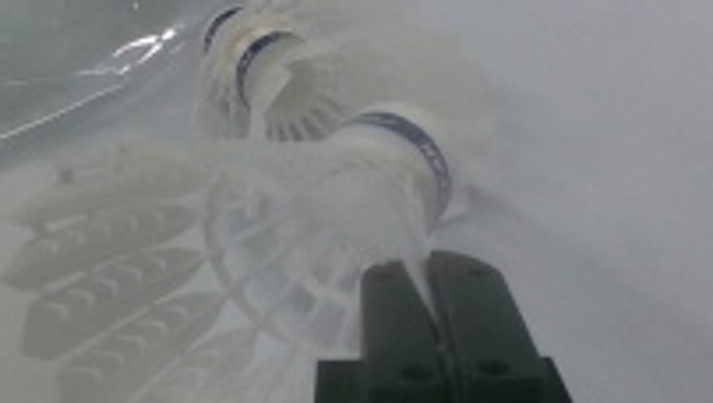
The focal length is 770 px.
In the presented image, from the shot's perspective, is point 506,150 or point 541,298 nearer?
point 541,298

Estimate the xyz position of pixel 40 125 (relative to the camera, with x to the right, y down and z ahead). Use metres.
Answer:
(-0.109, -0.026, 0.268)

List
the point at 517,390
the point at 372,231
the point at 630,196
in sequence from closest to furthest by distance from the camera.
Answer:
the point at 517,390 → the point at 372,231 → the point at 630,196

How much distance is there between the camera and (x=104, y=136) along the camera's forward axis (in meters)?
0.26

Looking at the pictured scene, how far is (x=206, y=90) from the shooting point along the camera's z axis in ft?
0.76

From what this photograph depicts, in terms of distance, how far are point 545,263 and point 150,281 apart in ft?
0.33

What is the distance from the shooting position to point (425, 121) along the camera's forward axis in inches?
7.24

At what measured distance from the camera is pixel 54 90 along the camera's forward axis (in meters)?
0.28

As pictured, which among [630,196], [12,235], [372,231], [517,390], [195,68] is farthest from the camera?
[195,68]

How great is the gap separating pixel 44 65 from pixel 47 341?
130 mm

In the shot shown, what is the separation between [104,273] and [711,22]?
18.6cm

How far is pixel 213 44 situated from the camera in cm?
23.5

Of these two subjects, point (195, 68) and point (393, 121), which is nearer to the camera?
point (393, 121)

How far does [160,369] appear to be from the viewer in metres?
0.19

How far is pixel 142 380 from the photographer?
0.19m

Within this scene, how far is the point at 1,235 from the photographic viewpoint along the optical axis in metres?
0.24

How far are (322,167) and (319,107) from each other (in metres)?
0.03

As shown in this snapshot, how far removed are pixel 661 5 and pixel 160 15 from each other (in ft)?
0.58

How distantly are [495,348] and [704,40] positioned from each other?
17.4 centimetres

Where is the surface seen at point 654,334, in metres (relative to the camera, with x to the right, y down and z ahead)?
(0.066, 0.029, 0.166)

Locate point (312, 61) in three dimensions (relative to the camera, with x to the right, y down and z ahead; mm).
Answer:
(-12, -36, 204)

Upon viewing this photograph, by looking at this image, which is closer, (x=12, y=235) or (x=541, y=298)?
(x=541, y=298)

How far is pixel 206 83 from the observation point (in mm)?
233
